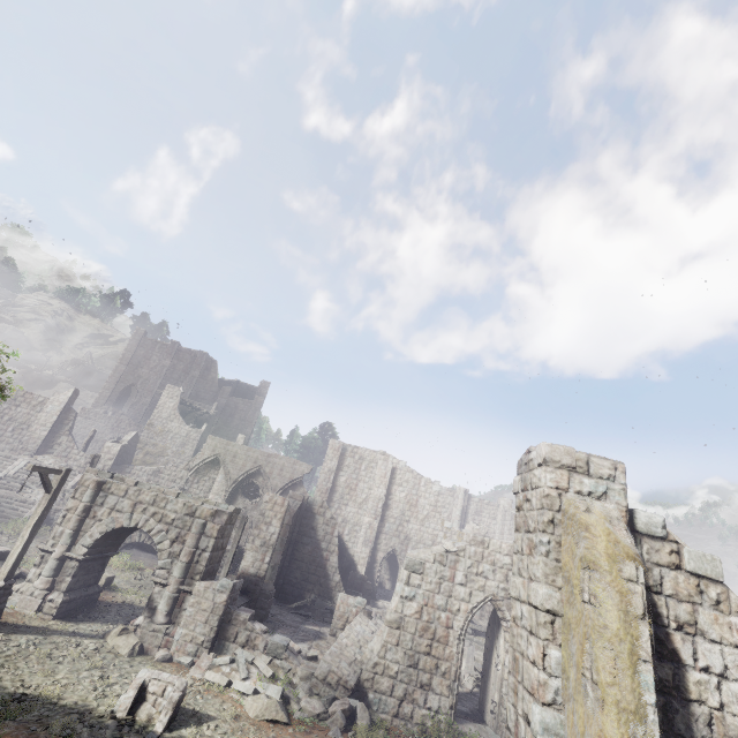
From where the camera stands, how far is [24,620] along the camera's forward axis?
12.3m

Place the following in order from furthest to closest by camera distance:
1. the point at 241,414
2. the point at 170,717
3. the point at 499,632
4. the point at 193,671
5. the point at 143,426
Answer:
the point at 241,414
the point at 143,426
the point at 499,632
the point at 193,671
the point at 170,717

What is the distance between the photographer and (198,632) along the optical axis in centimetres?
1291

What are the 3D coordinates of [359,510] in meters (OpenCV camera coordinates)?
(-0.89, 12.79, 33.41)

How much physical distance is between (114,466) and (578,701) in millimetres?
36814

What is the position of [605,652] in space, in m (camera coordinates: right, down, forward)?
(2.90, 3.47, 4.52)

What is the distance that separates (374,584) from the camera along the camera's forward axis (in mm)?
31078

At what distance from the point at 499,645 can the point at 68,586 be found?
52.2 ft

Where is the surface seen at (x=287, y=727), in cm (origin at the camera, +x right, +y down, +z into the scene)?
(-227, 998, 1028)

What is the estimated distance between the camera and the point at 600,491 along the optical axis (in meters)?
6.07

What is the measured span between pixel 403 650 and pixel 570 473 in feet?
35.0

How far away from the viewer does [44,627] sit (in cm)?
1230

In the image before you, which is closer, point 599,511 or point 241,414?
point 599,511

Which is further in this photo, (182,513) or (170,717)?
(182,513)

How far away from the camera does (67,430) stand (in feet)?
103

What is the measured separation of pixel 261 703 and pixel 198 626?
386cm

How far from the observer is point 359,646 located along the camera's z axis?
14141 mm

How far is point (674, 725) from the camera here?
5039 mm

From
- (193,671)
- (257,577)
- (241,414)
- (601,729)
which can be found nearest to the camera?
(601,729)

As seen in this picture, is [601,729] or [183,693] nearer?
[601,729]

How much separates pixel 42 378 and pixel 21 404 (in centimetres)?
4257

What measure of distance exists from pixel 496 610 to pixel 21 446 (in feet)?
121

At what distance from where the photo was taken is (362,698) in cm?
1236
